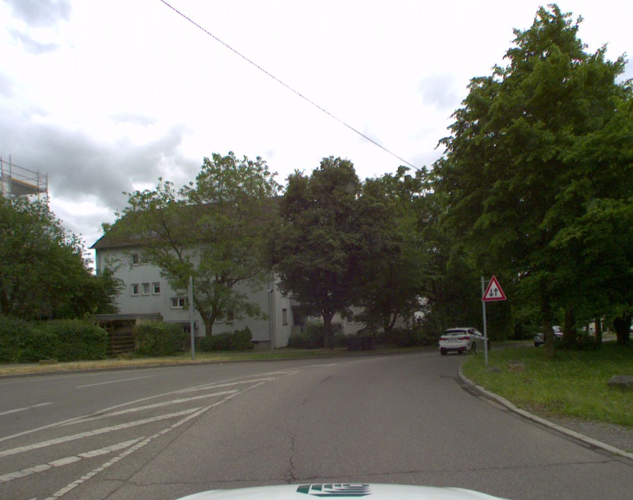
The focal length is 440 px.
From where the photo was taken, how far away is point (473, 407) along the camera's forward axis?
24.6ft

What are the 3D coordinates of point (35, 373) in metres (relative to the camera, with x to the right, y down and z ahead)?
(-9.15, 4.00, 14.32)

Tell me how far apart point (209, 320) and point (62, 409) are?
26568 mm

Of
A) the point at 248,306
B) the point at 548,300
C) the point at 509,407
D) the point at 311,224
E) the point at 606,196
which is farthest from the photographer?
the point at 248,306

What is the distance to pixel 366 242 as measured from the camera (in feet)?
80.1

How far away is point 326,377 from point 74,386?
633 cm

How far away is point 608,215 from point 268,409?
9.77 meters

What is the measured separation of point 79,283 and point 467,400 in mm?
24818

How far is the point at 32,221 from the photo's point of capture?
2494cm

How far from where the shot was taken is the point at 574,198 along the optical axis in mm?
12430

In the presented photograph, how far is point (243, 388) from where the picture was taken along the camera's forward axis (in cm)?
972

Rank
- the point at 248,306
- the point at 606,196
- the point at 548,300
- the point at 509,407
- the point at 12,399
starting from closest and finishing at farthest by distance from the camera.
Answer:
1. the point at 509,407
2. the point at 12,399
3. the point at 606,196
4. the point at 548,300
5. the point at 248,306

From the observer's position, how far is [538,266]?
14.1 meters

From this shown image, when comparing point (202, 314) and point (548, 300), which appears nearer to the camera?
point (548, 300)

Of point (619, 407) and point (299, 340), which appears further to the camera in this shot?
point (299, 340)

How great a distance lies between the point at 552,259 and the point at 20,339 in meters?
23.0

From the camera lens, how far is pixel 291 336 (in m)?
37.5

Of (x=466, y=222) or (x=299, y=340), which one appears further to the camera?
(x=299, y=340)

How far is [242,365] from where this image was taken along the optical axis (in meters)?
17.4

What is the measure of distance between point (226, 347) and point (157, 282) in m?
11.8

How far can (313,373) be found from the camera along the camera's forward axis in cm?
1298

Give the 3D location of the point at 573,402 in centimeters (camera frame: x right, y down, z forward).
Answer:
(429, 250, 703)

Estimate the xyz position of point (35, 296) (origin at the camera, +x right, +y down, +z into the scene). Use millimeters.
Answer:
(-14285, 2432, 22839)
